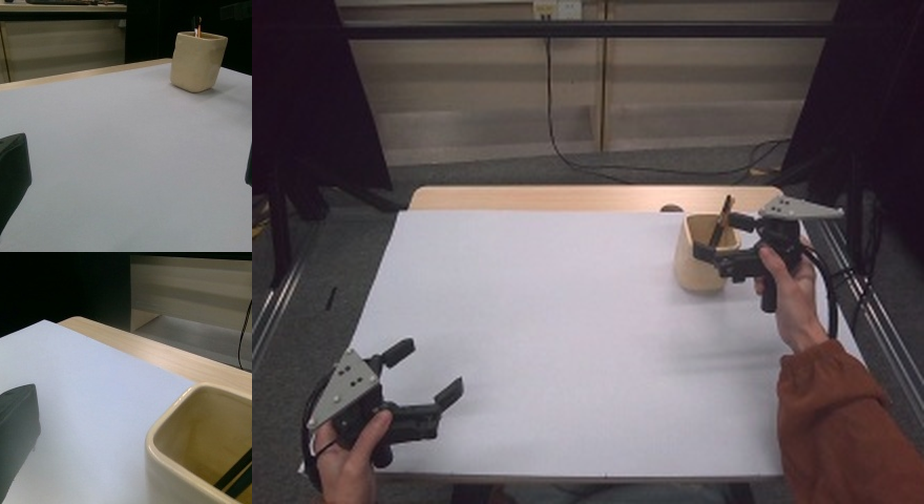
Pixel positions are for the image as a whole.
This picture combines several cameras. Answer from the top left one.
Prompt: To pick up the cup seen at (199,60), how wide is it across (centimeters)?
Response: My estimate is 10.1 centimeters.

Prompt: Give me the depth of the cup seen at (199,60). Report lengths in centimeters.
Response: 44.3 centimeters or so.

